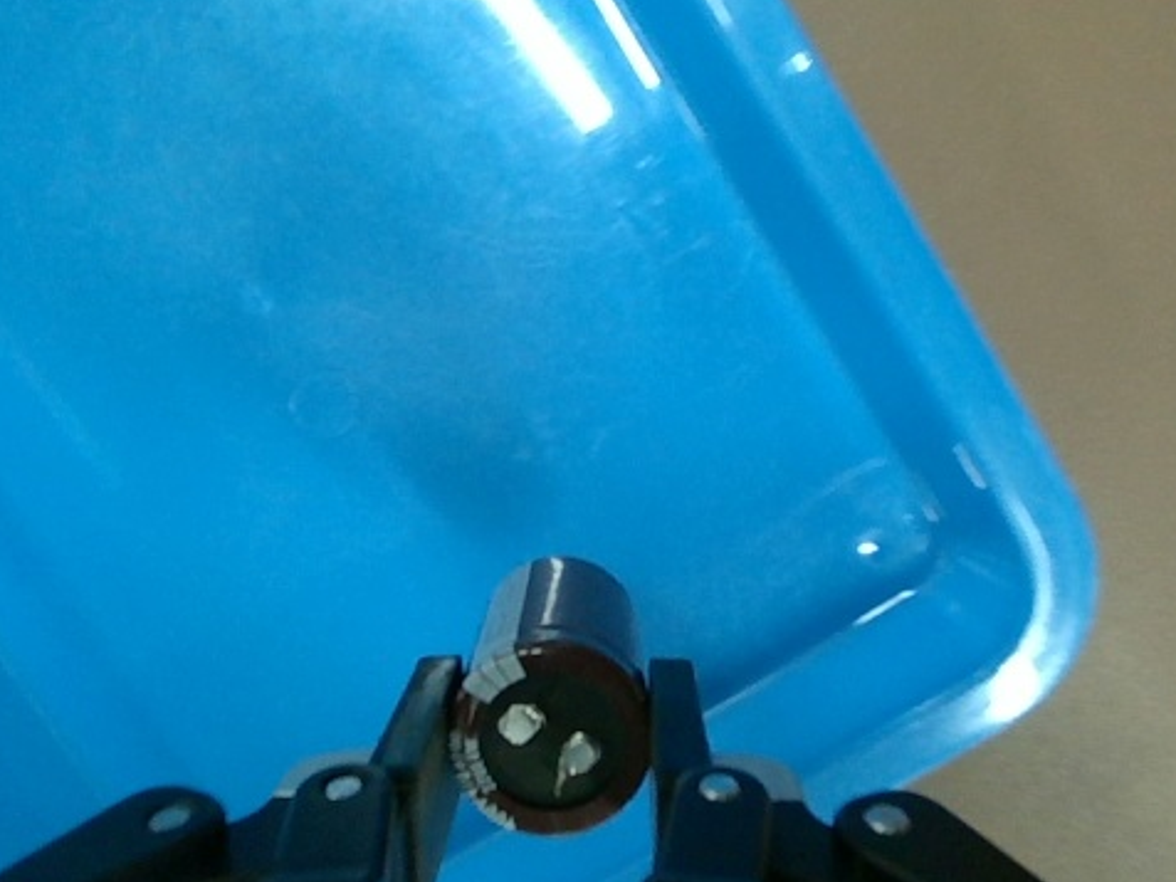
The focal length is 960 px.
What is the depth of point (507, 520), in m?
0.23
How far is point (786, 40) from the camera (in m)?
0.18
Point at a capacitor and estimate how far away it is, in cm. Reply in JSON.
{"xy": [552, 710], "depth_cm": 14.0}
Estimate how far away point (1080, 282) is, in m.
0.22
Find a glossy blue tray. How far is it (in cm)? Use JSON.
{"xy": [354, 206], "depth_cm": 22.3}
